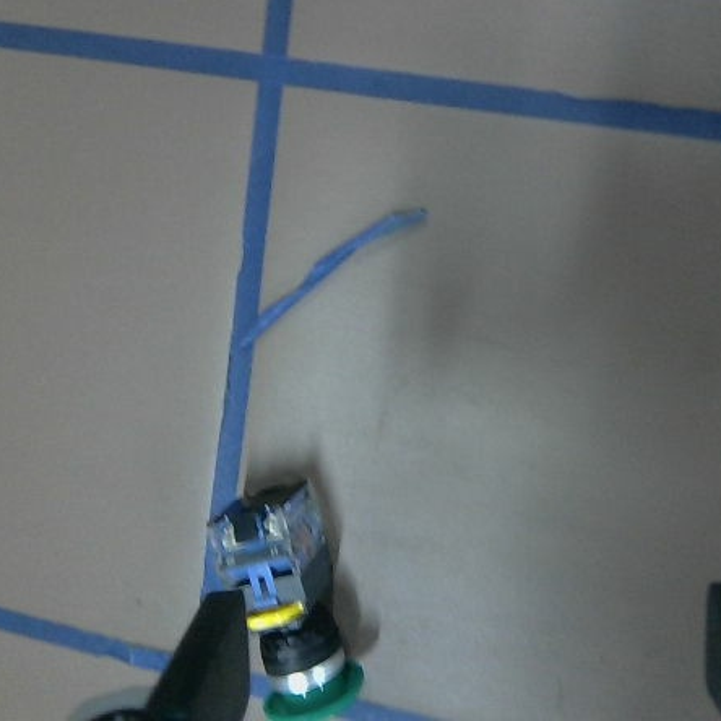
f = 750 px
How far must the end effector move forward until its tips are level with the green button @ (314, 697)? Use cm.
9.9 centimetres

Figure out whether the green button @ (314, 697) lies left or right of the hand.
left

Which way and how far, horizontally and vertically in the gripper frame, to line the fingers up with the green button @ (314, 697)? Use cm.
4.8 centimetres left, then 8.4 centimetres down

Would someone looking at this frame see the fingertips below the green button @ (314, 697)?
no

